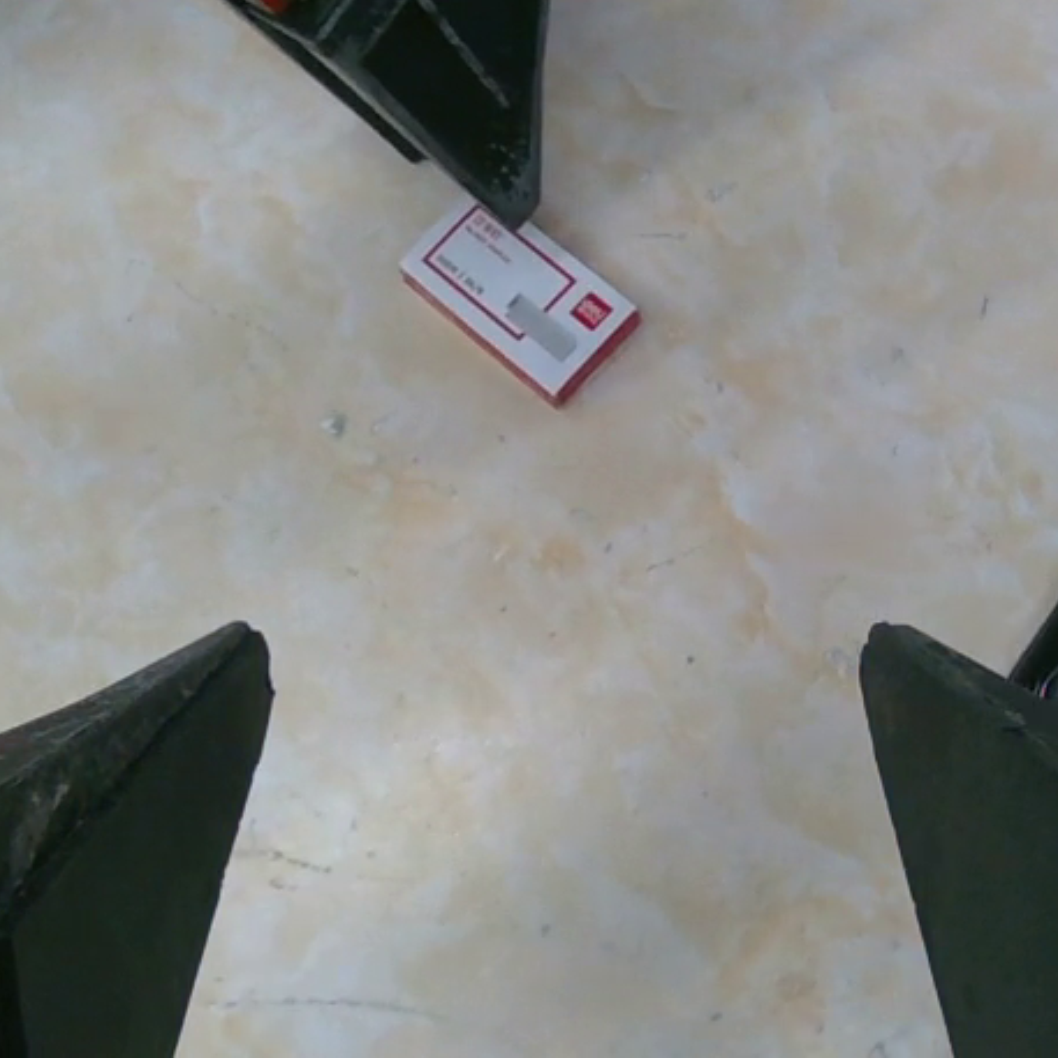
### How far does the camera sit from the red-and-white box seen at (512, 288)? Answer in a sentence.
Along the camera's viewing axis, the red-and-white box seen at (512, 288) is 312 millimeters out.

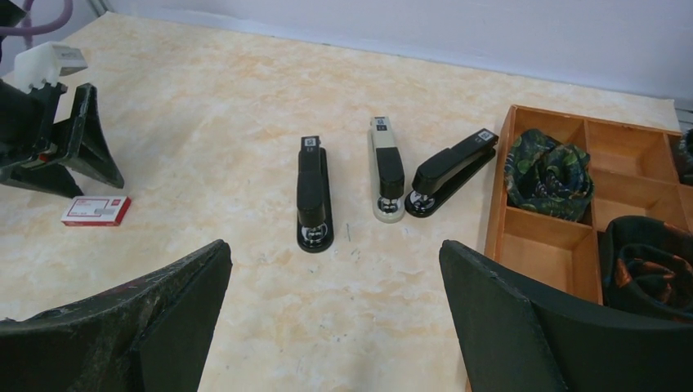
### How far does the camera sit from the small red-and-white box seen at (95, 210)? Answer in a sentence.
Along the camera's viewing axis, the small red-and-white box seen at (95, 210) is 434 millimeters out.

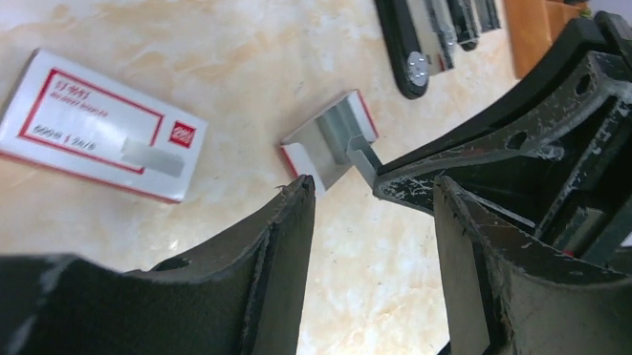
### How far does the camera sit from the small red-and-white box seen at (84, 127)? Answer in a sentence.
Along the camera's viewing axis, the small red-and-white box seen at (84, 127) is 151 millimeters out.

